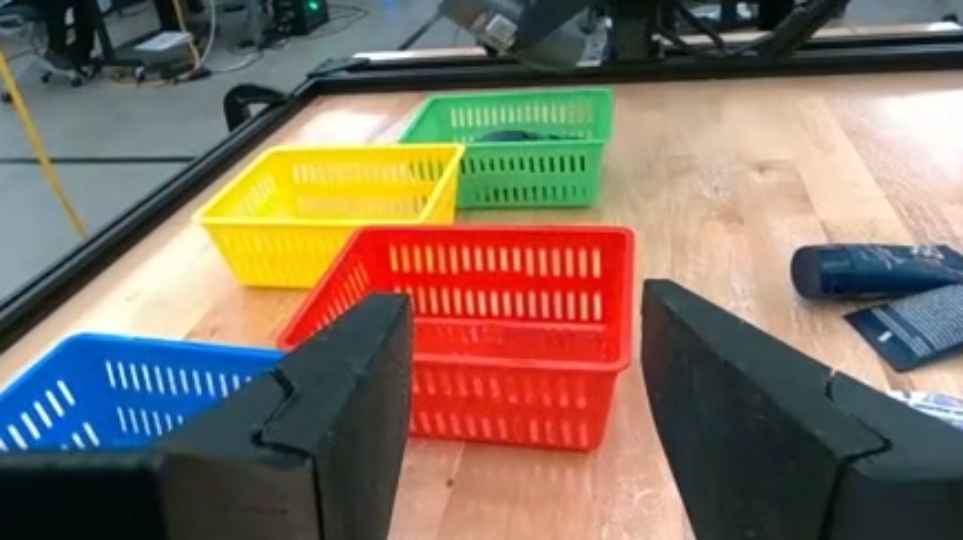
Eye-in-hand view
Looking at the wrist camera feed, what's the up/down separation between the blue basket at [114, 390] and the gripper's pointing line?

0.153 m down

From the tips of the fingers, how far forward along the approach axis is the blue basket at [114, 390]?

0.186 m

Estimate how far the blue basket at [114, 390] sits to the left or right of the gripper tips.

0.173 m to the left

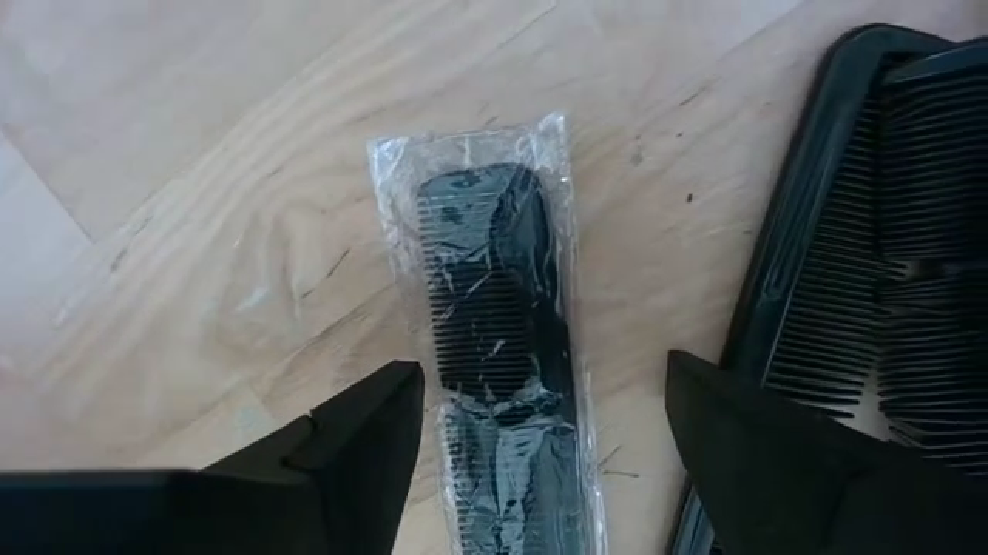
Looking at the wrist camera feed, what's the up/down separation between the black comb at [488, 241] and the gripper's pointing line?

0.029 m up

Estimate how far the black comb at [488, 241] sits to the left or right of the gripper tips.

0.012 m to the left

